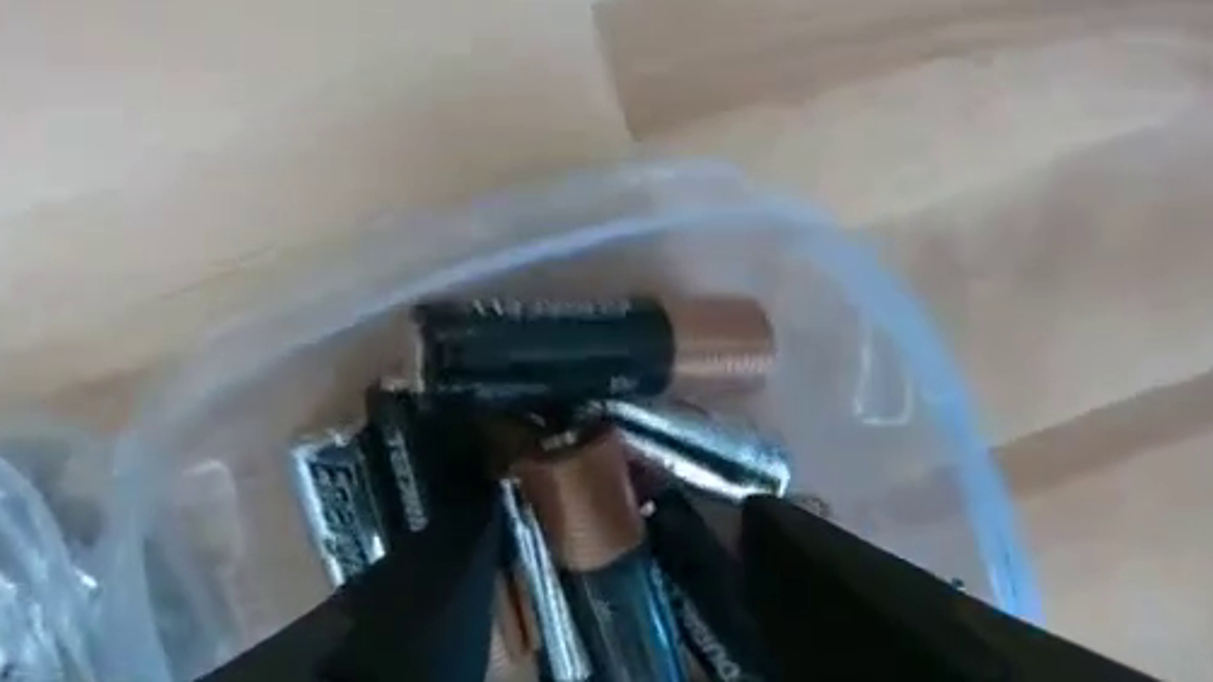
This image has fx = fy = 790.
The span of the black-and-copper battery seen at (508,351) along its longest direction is 5.6 cm.
